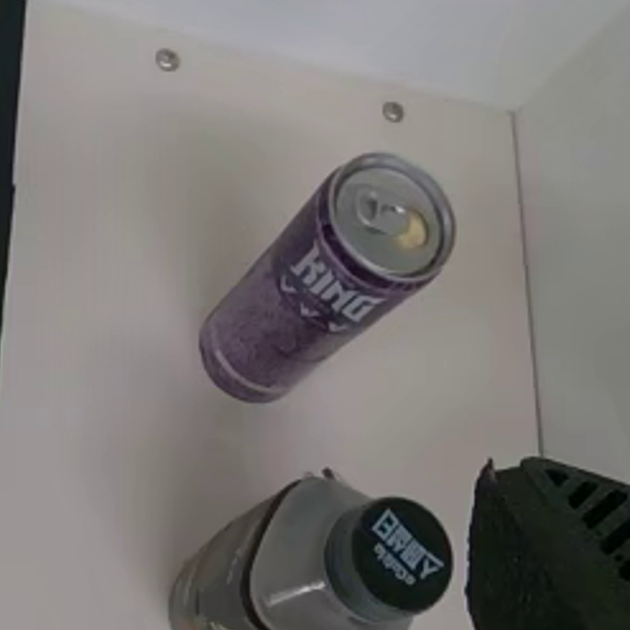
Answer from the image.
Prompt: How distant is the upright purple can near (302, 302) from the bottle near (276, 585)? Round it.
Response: 5in

